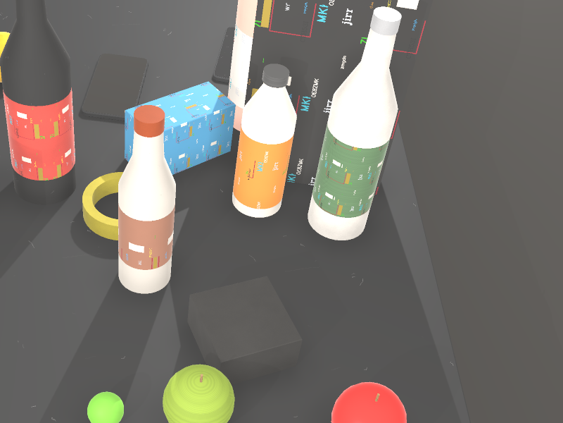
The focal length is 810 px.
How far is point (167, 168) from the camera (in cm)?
83.6
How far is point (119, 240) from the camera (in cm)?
89.4
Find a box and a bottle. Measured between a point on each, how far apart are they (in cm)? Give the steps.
Box: pixel (190, 126), depth ~ 104.5 cm
Bottle: pixel (357, 137), depth ~ 92.2 cm
Offset across the image ~ 20.4 cm
Depth offset = 104.5 - 92.2 = 12.3 cm
Straight-line distance = sqrt(offset across the image**2 + depth offset**2) = sqrt(20.4**2 + 12.3**2) = 23.8 cm
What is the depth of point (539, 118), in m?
1.25
